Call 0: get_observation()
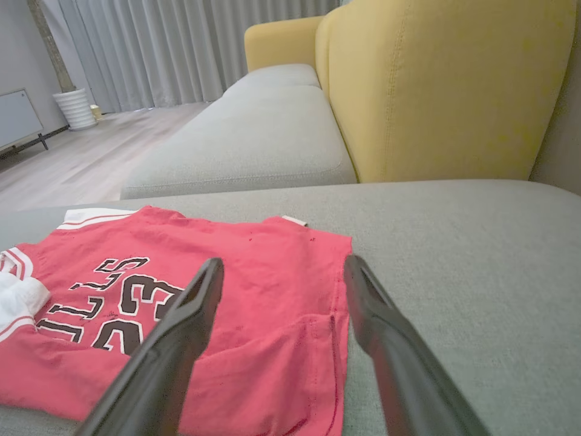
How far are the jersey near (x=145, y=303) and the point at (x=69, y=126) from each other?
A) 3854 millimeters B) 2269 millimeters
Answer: A
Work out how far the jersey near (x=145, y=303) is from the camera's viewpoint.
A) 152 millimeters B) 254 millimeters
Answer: B
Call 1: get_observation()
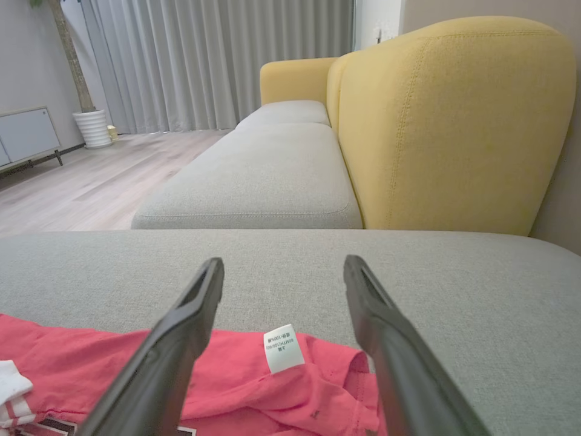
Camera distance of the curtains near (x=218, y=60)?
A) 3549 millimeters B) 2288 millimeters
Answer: A
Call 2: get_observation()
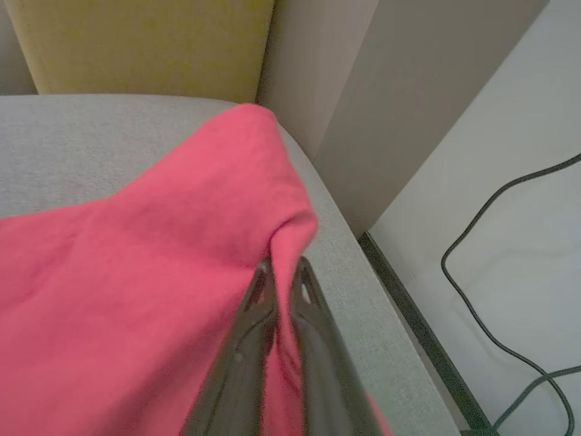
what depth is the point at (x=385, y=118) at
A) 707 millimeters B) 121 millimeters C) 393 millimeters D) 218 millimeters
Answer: C
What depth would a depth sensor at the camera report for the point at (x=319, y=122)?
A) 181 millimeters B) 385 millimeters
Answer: B
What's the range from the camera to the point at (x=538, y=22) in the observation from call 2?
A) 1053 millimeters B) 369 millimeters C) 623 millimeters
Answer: B
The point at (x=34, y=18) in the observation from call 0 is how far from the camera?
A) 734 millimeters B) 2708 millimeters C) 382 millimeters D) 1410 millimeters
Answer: B
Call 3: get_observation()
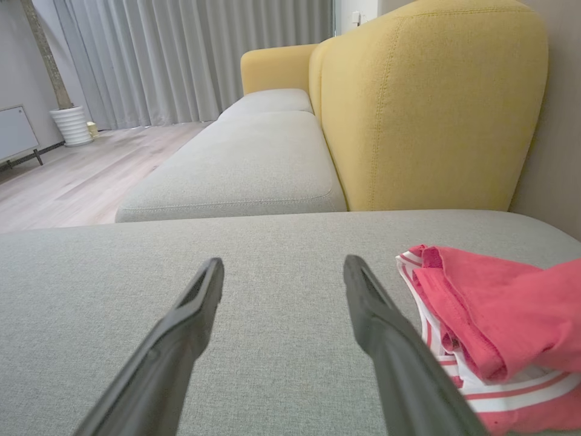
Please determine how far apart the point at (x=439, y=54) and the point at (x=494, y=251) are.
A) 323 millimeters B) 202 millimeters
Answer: A
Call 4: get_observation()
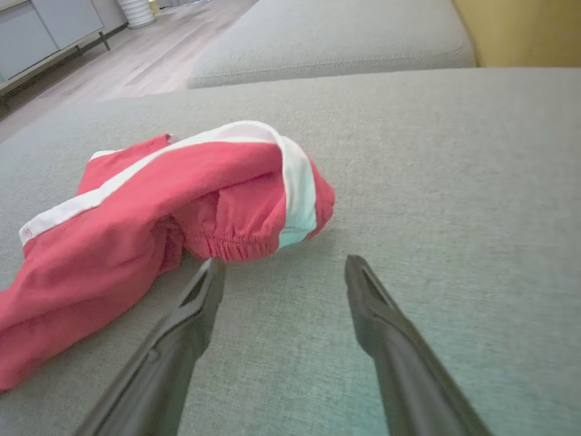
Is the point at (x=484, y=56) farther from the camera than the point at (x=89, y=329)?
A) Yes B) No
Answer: A
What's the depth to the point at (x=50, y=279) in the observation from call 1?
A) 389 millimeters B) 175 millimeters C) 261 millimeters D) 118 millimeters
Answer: A
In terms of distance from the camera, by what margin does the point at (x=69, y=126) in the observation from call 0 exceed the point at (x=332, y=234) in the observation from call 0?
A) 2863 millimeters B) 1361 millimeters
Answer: A
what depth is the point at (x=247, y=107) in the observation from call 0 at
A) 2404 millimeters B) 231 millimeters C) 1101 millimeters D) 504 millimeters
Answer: C
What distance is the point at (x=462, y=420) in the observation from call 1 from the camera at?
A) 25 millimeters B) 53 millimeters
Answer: B
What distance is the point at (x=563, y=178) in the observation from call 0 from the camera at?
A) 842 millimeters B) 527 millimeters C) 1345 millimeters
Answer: B
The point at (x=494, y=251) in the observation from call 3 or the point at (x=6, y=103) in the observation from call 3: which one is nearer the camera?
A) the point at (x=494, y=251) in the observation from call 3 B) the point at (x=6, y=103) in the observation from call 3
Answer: A
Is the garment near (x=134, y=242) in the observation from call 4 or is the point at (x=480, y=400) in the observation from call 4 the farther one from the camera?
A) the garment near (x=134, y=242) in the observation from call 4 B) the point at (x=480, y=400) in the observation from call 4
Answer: A
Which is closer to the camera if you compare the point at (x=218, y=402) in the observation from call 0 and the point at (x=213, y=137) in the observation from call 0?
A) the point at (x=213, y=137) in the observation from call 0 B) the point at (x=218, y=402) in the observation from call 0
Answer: B
